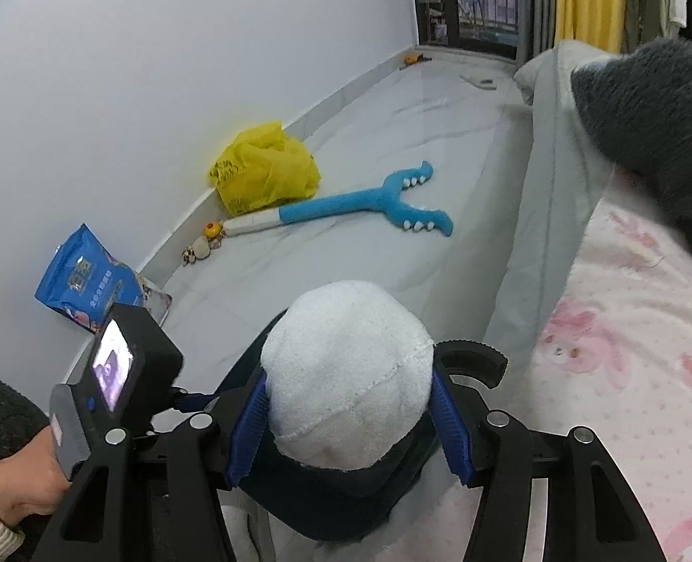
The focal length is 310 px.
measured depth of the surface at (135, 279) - 65cm
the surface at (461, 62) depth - 152cm
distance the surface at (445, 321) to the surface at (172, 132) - 84cm
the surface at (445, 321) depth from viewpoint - 61cm
